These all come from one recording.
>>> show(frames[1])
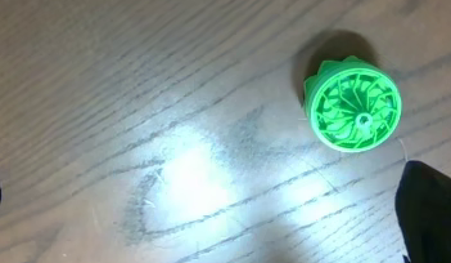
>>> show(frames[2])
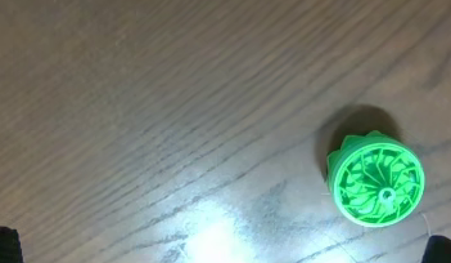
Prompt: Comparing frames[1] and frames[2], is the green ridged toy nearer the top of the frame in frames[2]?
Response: No

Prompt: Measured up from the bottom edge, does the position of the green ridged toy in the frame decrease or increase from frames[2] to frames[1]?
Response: Increase

